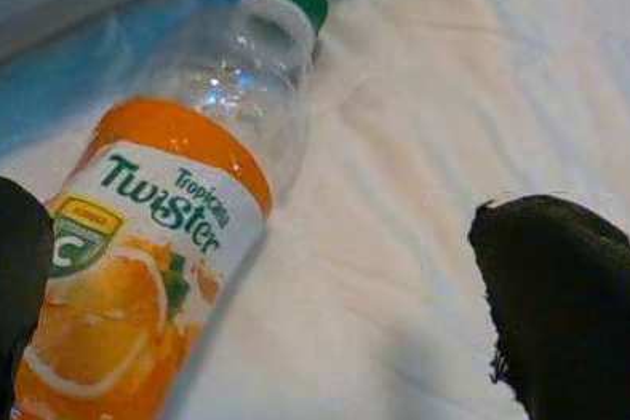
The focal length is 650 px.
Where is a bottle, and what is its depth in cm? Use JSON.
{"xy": [160, 211], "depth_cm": 16.8}
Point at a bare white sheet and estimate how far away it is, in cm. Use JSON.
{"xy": [526, 32], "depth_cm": 26.5}
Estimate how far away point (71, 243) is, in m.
0.16
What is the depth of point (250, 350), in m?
0.20
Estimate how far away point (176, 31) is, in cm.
22.9
